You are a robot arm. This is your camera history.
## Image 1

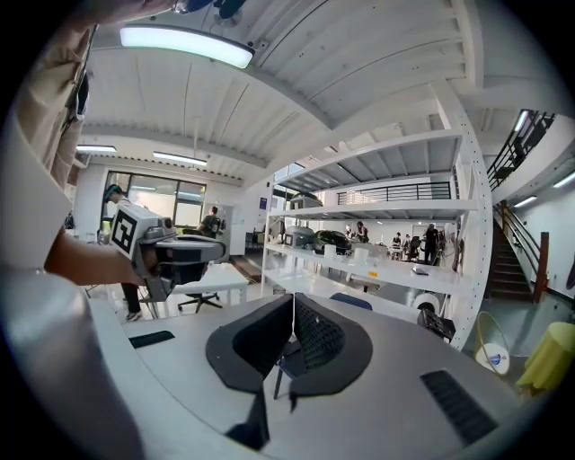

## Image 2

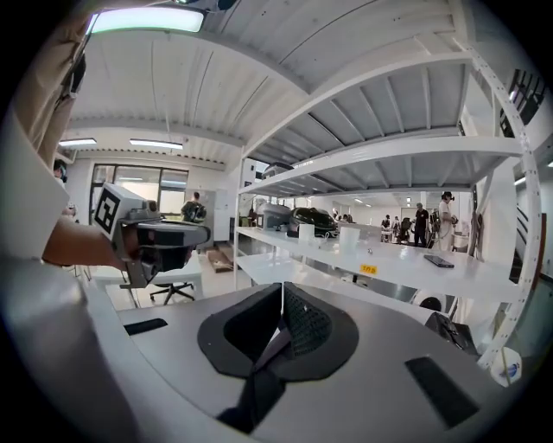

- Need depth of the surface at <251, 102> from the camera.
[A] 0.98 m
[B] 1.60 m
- [B]
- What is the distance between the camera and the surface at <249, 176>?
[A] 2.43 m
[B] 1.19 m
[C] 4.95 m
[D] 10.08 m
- [C]
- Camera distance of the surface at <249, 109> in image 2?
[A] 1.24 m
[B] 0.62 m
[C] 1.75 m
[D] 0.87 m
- [C]
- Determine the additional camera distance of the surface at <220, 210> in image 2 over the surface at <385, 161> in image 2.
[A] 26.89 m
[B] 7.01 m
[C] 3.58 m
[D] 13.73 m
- [C]
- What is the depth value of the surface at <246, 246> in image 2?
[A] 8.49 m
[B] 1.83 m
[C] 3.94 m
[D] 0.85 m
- [C]
